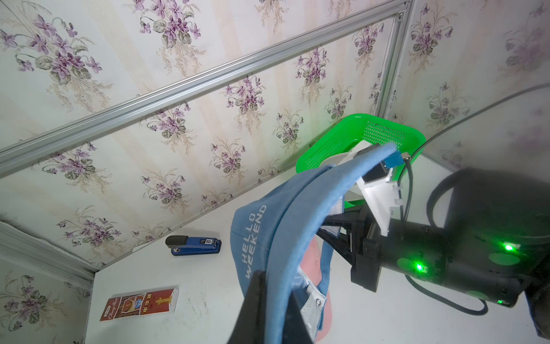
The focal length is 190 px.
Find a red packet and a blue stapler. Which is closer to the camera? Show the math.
Red packet: pixel (149, 302), depth ≈ 49.8 cm
Blue stapler: pixel (184, 245), depth ≈ 55.3 cm
Compare the depths: 49.8 < 55.3
Answer: red packet
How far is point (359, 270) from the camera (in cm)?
22.9
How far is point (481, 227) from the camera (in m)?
0.146
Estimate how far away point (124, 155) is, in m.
0.498
